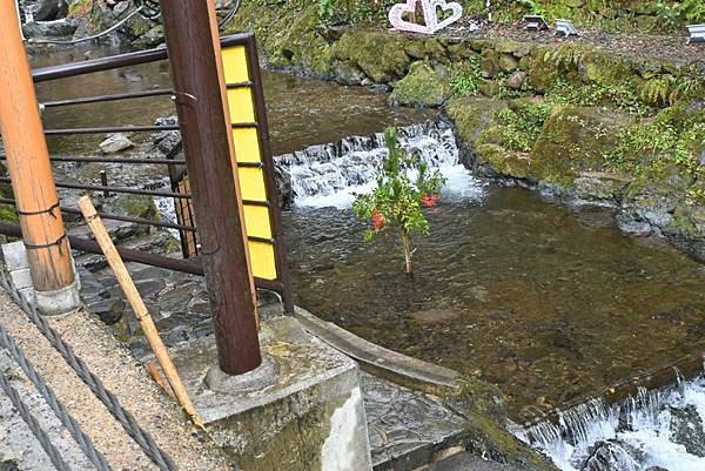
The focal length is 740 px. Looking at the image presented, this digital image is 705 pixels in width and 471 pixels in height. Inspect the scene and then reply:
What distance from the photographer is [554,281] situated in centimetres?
738

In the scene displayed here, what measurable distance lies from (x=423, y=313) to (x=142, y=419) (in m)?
4.49

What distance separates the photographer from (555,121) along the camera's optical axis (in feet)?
33.8

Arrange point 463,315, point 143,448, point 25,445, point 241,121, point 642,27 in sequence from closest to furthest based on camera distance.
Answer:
point 143,448 → point 25,445 → point 241,121 → point 463,315 → point 642,27

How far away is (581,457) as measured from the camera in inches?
204

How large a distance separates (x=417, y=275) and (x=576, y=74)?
517 cm

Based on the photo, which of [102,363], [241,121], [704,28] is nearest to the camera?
[102,363]

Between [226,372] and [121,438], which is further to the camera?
[226,372]

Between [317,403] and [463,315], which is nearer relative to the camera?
[317,403]

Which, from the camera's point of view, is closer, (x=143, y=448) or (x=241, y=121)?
(x=143, y=448)

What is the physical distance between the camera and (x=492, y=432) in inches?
171

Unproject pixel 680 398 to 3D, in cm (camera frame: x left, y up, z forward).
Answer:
(-253, -126, 568)

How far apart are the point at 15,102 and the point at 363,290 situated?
4772 mm

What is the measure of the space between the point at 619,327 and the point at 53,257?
4.85 m

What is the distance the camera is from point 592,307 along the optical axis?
6.77m

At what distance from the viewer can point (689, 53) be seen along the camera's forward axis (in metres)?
10.4

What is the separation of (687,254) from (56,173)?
8.78m

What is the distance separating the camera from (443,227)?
902 cm

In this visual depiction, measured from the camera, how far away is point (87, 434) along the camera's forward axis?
252 centimetres

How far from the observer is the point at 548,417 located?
513cm

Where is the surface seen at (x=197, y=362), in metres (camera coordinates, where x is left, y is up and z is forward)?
(0.66, -0.55, 3.16)

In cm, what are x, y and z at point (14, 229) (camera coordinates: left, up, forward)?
(203, 4, 443)

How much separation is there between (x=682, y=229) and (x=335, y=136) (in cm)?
565
